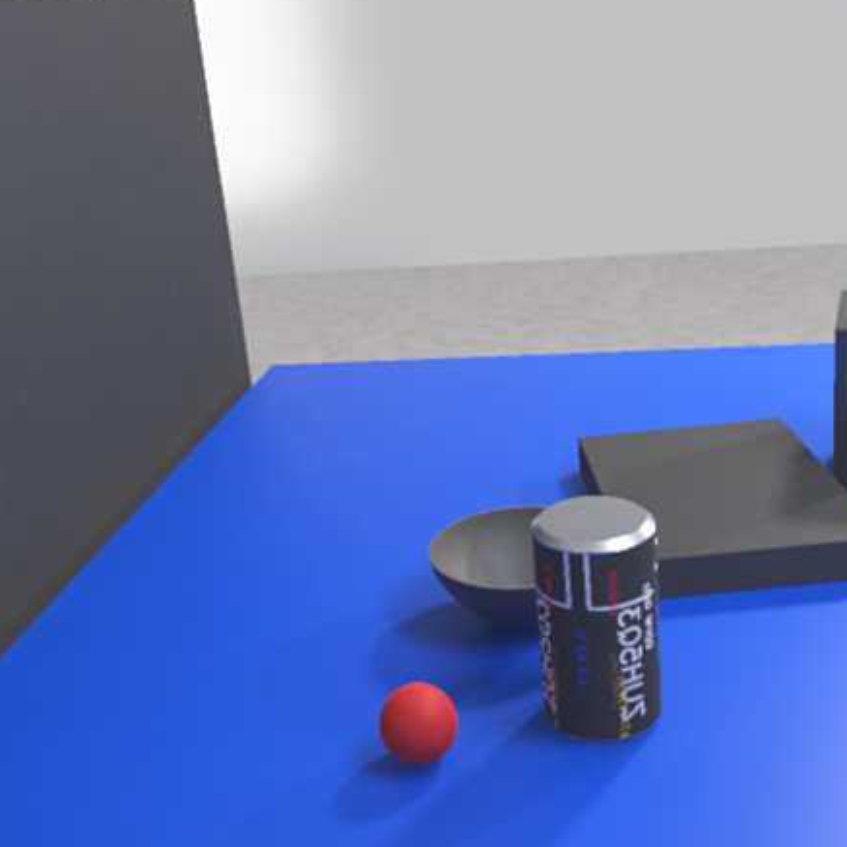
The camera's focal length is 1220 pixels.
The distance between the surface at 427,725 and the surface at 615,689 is 102 mm.
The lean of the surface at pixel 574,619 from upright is 0 degrees.
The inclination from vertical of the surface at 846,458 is 0 degrees.
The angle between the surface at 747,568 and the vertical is 0 degrees.
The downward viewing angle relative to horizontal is 20 degrees.
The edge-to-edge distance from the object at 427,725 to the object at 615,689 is 53 mm.
